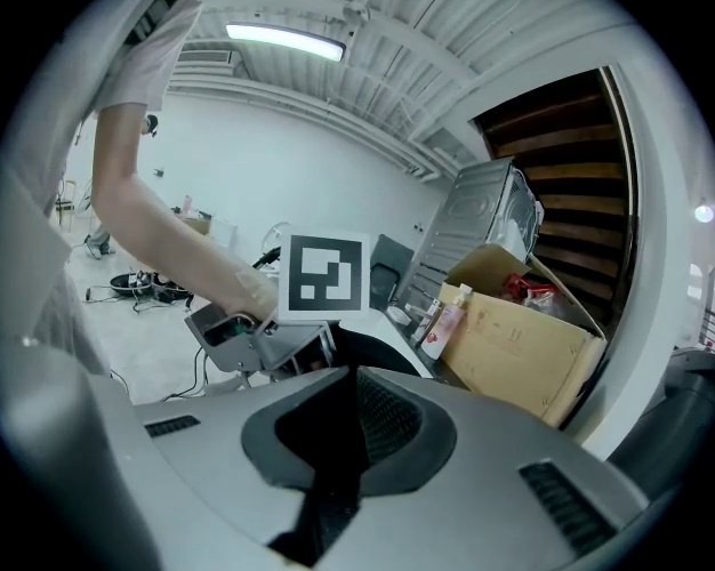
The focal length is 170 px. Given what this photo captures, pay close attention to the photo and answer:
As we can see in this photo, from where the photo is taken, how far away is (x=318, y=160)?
2.054 metres

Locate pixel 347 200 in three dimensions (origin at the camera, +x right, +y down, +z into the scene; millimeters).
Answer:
(-135, -1201, 2290)

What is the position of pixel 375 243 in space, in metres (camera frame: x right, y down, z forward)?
(0.264, -0.622, 2.526)

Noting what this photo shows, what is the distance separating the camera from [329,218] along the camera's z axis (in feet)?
7.509

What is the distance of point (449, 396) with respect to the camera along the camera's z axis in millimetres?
67

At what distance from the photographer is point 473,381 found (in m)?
0.404

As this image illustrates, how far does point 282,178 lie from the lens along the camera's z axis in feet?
6.570

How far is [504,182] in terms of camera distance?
0.721 meters

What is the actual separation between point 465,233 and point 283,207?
7.045ft

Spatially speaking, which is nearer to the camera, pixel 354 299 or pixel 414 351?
pixel 354 299

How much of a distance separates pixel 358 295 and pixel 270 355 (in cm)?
7.5

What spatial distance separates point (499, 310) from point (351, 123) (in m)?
2.654

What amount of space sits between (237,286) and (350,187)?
2.536 metres

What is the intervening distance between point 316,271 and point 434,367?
51.6cm

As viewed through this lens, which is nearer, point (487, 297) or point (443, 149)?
point (487, 297)

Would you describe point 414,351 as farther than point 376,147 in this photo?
No

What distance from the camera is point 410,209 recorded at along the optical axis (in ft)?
8.375

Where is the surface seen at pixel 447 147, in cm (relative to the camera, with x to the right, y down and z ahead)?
(112.1, -171.4, 167.6)

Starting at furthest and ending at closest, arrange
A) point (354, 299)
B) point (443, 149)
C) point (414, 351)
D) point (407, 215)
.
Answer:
point (407, 215) > point (443, 149) > point (414, 351) > point (354, 299)

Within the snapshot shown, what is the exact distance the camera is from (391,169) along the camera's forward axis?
232.1cm

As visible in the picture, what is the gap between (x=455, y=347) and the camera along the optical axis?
50.4 centimetres

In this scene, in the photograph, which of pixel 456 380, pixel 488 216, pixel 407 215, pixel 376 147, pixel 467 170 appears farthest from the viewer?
pixel 407 215

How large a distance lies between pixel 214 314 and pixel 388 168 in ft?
9.494
